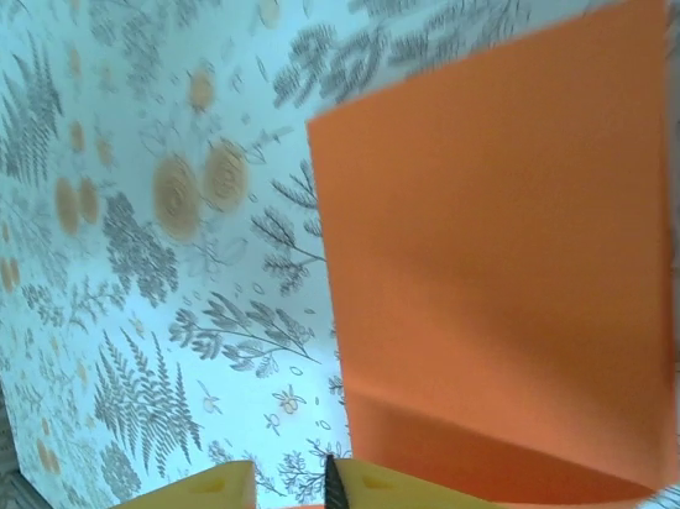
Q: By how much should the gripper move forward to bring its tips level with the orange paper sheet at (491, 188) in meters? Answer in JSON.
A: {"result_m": 0.048}
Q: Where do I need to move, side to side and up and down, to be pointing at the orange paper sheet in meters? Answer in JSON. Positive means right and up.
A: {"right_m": 0.049, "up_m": 0.046}
